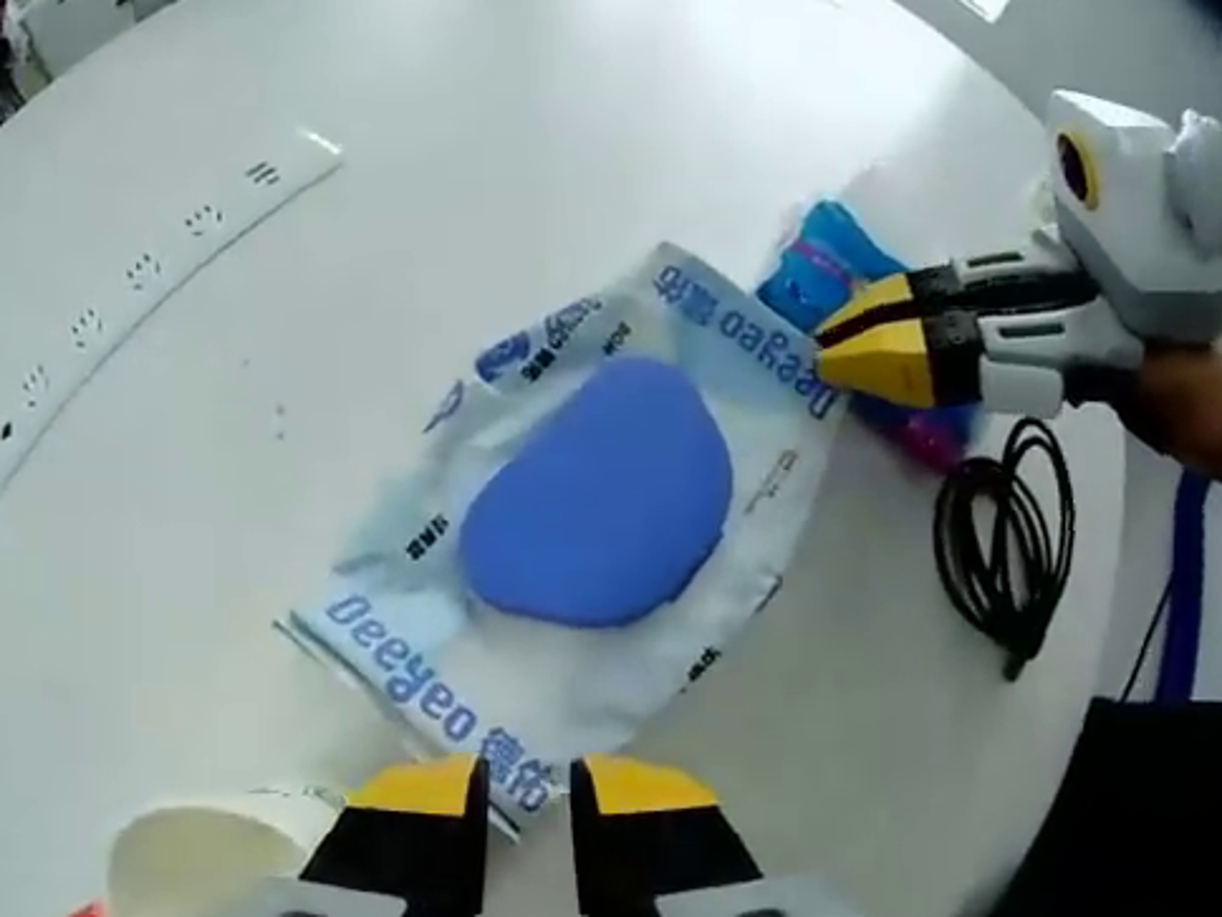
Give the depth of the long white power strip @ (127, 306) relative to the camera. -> approx. 211 mm
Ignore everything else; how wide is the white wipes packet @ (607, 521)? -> approx. 137 mm
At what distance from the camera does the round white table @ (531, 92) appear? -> approx. 264 mm
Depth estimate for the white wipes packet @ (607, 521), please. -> approx. 186 mm
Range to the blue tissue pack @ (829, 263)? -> approx. 213 mm
